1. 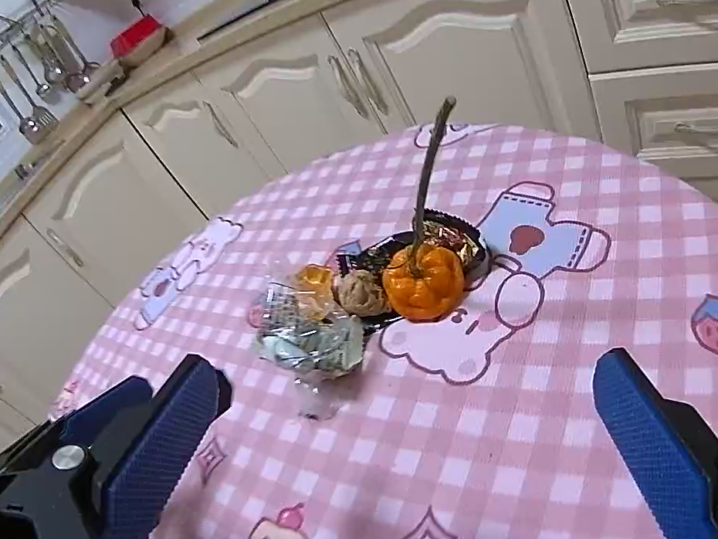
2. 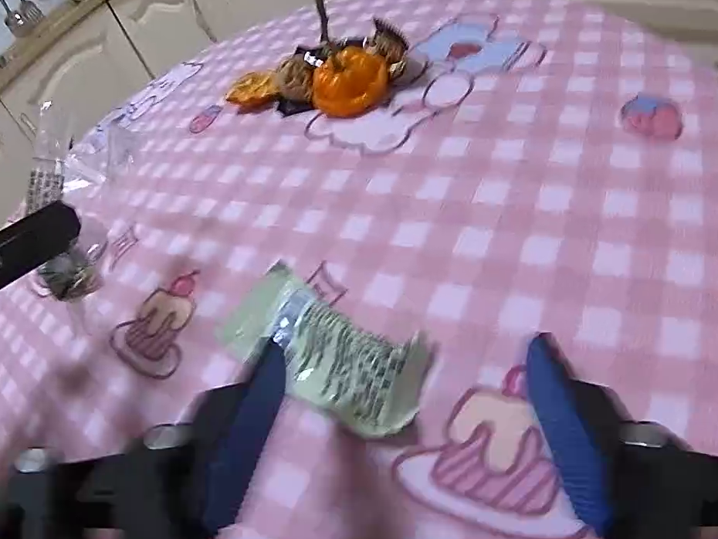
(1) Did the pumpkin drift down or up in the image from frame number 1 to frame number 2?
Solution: up
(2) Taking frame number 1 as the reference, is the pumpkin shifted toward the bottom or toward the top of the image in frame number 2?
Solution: toward the top
